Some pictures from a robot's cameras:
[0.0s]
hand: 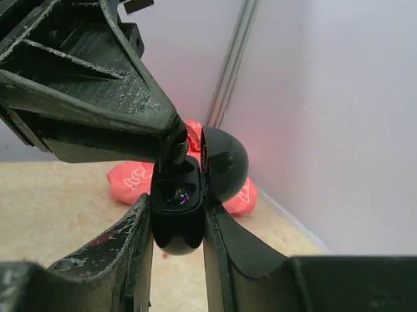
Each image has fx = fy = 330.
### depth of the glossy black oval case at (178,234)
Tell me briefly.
Somewhere near 11.9 centimeters.

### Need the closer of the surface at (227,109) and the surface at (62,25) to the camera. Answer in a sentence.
The surface at (62,25) is closer to the camera.

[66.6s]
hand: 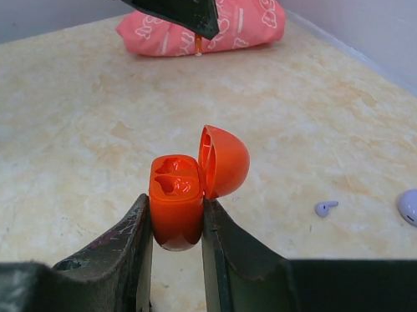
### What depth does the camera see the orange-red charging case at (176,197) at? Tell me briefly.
Roughly 11.6 centimeters.

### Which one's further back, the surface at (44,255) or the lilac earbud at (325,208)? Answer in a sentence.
The lilac earbud at (325,208) is farther.

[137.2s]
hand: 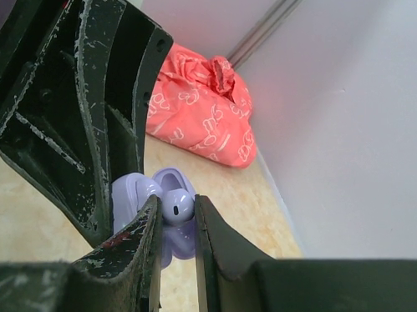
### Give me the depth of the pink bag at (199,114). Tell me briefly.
Roughly 63.0 centimeters from the viewpoint.

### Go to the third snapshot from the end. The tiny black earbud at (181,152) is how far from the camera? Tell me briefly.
13.9 centimeters from the camera.

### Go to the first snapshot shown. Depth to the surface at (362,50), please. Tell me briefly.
Roughly 62.6 centimeters from the viewpoint.

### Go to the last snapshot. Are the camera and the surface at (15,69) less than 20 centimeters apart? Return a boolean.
true

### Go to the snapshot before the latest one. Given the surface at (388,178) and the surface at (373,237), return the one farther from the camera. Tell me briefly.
The surface at (388,178), I'd say.

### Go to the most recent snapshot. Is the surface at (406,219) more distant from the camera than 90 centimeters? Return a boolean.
false

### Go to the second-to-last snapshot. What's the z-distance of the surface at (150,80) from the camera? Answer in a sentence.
It's roughly 54.2 centimeters from the lens.

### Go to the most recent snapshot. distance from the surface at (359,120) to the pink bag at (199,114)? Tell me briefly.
Close to 32.9 centimeters.

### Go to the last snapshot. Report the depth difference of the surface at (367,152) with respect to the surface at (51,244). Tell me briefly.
By about 27.3 centimeters.

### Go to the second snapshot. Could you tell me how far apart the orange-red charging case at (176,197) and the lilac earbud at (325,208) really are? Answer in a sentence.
I get 31.5 centimeters.

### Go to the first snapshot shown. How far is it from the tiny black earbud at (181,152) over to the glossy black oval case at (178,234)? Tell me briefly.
Close to 3.6 centimeters.

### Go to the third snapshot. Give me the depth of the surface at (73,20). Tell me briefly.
Roughly 14.8 centimeters from the viewpoint.

